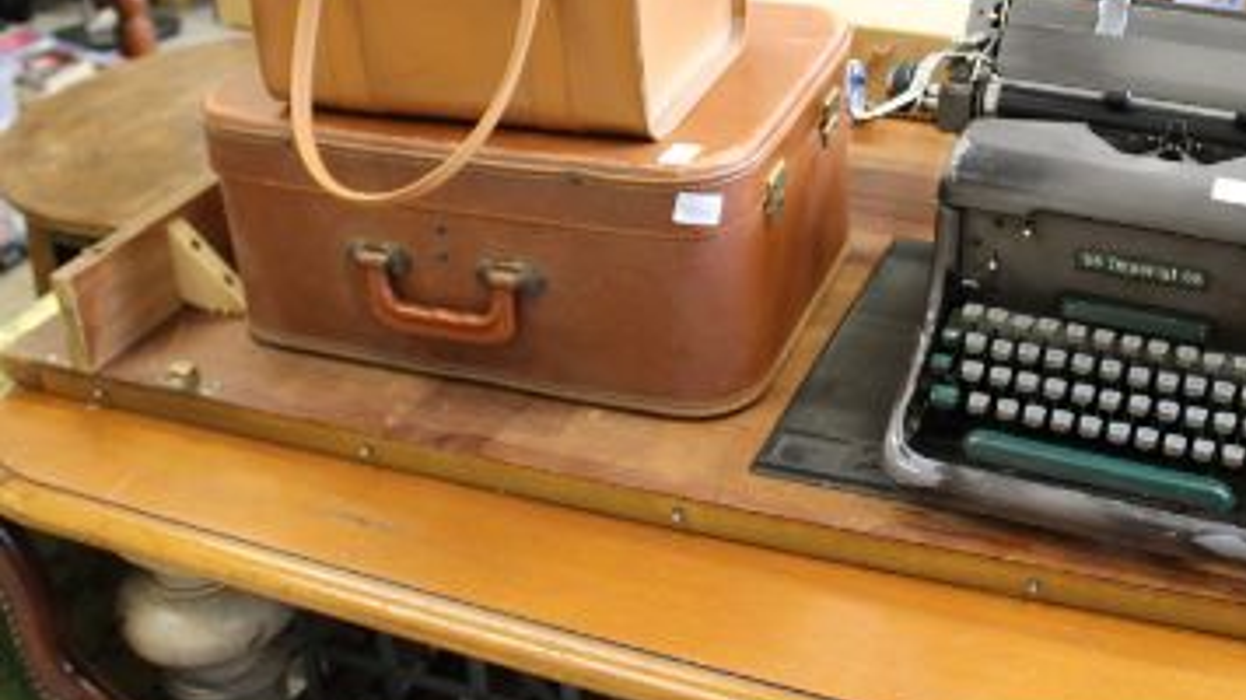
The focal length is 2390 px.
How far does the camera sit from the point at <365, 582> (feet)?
~5.7 ft.
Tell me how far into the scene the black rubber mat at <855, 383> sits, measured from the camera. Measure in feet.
~6.2 ft.
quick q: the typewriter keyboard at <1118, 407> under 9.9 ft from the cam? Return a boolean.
True
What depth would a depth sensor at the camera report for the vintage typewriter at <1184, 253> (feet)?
~5.7 ft.
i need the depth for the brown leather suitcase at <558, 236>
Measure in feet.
~5.9 ft.
